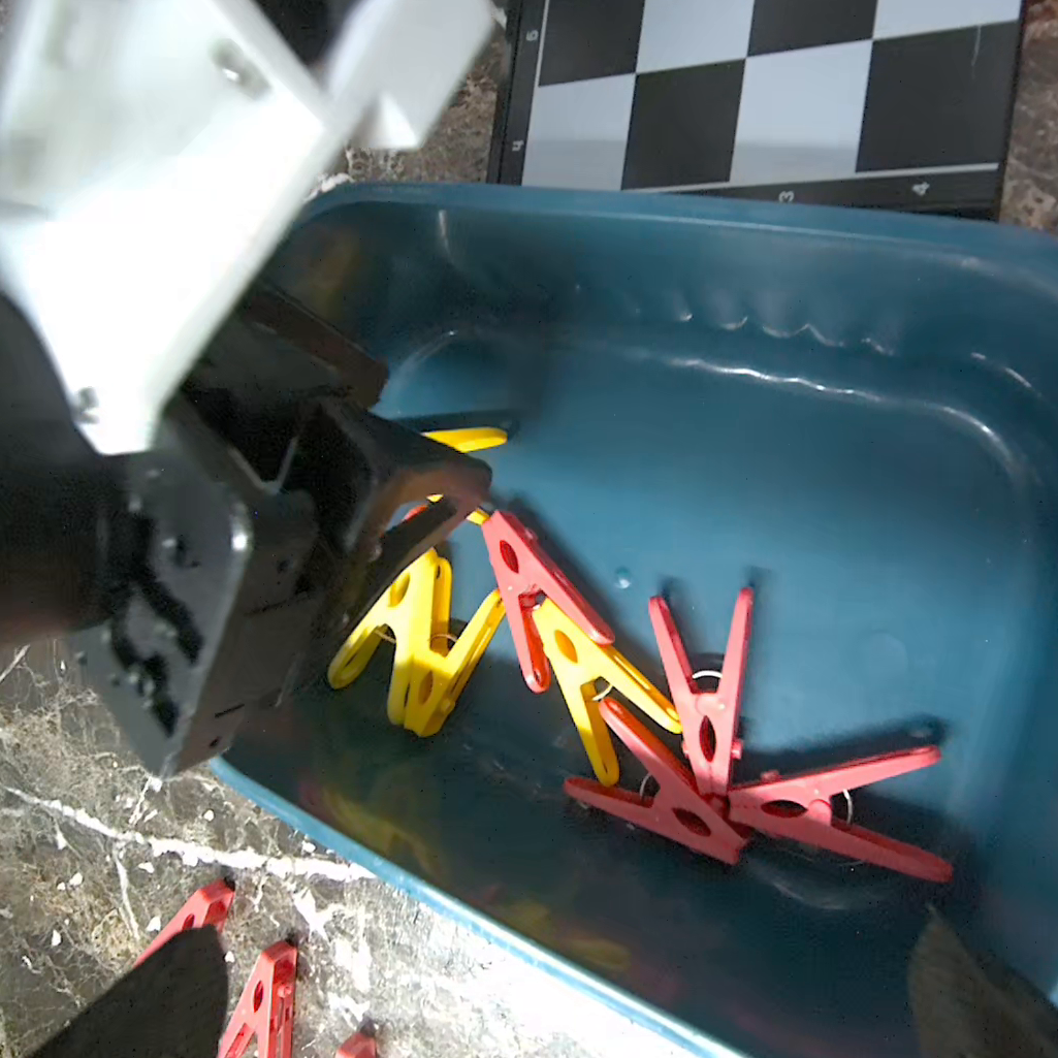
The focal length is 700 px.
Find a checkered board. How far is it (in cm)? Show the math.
Pixel: (729, 60)
Edge pixels: (509, 36), (1015, 71)
Size in the image = √((1015 − 509)² + (71 − 36)²) = 507 px
Actual size ≈ 14.2 cm
Depth = focal length × actual size ÷ size in the image = 700 × 14.2 ÷ 507 = 19.6 cm
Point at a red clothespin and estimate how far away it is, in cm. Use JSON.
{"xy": [267, 997], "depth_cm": 26.1}
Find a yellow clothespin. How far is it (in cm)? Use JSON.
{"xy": [584, 662], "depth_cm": 21.5}
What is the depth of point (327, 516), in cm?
13.5
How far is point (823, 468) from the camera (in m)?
0.20
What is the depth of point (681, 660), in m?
0.21
